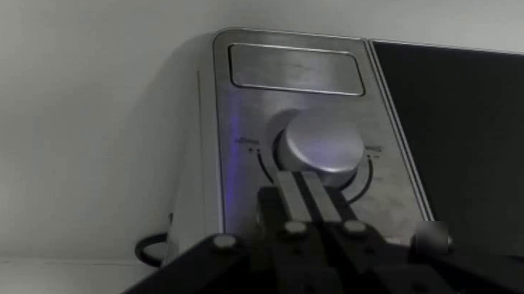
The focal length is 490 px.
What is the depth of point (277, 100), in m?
0.206
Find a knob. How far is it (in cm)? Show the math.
Location: (319, 143)
Edges: (283, 130), (362, 160)
Apparent span = √((362 - 283)² + (160 - 130)²) = 85 px
Physical span ≈ 3.0 cm
Distance from the camera = focal length × physical span / apparent span = 490 × 3.0 / 85 = 17.3 cm
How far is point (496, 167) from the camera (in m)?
0.202
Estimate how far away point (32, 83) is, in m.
0.272
